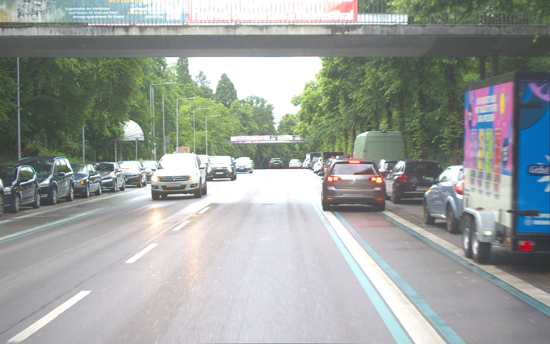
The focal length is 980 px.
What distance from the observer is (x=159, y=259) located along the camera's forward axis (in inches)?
565

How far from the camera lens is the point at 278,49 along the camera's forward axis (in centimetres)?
3012

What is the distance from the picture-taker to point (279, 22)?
28953 mm

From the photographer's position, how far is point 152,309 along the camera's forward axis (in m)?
9.74

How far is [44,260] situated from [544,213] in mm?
7395

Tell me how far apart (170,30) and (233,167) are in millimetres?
35882

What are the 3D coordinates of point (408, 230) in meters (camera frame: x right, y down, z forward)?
(2.75, 1.25, 19.99)

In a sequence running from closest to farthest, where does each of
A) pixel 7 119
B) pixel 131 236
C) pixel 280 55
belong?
pixel 131 236 < pixel 280 55 < pixel 7 119

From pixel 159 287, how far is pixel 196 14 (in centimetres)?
1857

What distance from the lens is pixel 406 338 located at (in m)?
8.30

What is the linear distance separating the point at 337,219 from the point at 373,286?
1192cm

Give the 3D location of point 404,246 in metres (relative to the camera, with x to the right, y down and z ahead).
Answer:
(2.22, 1.31, 16.63)

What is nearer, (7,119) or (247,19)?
(247,19)

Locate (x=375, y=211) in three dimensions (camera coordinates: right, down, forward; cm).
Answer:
(280, 116, 2674)

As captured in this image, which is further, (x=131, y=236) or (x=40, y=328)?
(x=131, y=236)

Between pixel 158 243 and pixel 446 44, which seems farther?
pixel 446 44

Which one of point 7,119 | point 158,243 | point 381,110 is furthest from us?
point 381,110

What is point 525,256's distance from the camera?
12628 millimetres

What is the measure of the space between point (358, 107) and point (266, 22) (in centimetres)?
5044

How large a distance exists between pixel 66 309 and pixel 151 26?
20042 mm

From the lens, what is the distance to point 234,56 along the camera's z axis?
32.5 m

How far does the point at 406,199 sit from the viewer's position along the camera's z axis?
103ft

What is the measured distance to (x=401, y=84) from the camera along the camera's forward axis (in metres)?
47.5
